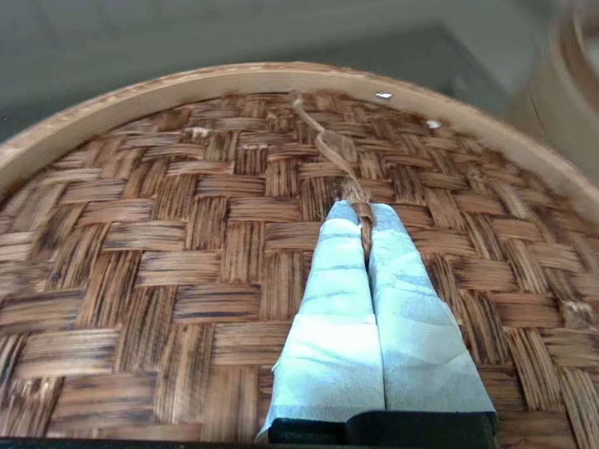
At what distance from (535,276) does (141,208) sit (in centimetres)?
14.4

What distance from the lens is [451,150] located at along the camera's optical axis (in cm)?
18.5

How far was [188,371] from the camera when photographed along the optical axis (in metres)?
0.111

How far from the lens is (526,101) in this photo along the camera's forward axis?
10.78 inches

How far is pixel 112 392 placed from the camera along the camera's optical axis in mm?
111

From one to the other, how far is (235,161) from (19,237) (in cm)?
7.8

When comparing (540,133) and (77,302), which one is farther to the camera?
(540,133)

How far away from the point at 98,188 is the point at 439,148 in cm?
14.5

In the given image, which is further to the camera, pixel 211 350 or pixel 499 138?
pixel 499 138

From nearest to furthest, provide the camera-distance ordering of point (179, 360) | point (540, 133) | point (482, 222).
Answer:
point (179, 360) → point (482, 222) → point (540, 133)

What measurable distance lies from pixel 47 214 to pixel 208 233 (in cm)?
5.7

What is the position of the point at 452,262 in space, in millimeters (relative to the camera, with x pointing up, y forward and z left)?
(-14, 145, -56)

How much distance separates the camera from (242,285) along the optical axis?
128 millimetres

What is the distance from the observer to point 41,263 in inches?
5.15

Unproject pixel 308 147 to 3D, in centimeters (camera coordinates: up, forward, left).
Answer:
(3.3, 17.7, -0.4)

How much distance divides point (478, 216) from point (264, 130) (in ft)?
0.327

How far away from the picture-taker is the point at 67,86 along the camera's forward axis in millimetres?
643

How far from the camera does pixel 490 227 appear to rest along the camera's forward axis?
0.155 m

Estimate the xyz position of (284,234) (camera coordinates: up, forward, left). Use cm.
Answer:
(-0.4, 14.3, 0.5)

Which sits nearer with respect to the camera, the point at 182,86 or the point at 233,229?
the point at 233,229

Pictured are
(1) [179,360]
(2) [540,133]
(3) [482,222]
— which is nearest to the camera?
(1) [179,360]

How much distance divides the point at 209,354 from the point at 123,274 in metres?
0.038

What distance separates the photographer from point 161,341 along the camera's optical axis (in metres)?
0.115
